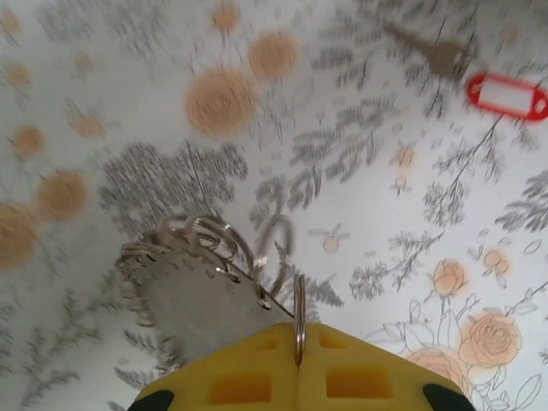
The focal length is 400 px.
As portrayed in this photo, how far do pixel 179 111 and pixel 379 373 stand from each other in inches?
7.95

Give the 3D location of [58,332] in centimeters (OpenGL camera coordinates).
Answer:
(-11.9, -7.1, -22.8)

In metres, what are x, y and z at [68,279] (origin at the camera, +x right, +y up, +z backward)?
(-0.115, -0.041, -0.231)

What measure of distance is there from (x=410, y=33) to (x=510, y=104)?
0.070 meters

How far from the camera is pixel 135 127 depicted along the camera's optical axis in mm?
239

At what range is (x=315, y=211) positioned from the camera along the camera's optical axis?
22.4 centimetres

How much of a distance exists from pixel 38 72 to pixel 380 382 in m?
0.266

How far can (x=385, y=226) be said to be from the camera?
0.220 metres

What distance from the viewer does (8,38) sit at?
0.828 ft

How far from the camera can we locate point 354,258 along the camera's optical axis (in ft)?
0.720

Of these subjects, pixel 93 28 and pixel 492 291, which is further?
pixel 93 28

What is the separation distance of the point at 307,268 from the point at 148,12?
182 millimetres

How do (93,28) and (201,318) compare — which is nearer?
(201,318)

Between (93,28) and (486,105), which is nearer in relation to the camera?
(486,105)

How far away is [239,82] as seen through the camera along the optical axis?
0.237 meters

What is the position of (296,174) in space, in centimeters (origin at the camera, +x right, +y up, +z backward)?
(1.3, 1.8, -22.8)

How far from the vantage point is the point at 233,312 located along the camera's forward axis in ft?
0.726

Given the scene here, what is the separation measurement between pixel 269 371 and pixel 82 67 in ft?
0.781

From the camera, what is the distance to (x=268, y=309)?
22.0 centimetres

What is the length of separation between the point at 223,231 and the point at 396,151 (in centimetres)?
10.7

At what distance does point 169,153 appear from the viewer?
0.772ft
